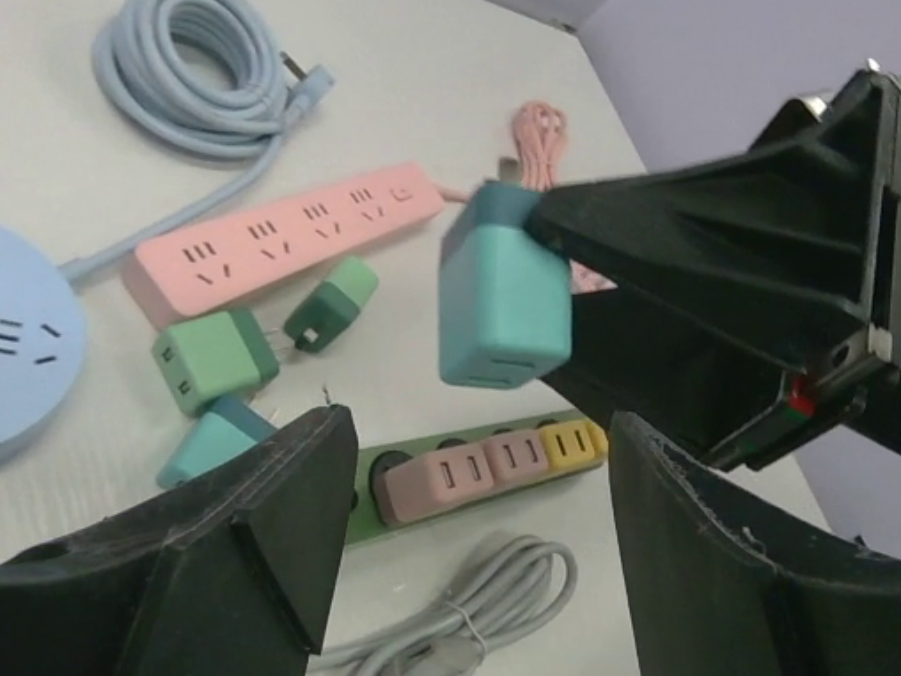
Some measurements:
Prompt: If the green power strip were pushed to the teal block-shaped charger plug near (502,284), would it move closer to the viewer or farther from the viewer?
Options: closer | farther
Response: closer

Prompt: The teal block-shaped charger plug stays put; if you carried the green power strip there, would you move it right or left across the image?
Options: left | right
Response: right

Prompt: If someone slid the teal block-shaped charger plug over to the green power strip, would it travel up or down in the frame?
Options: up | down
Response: down

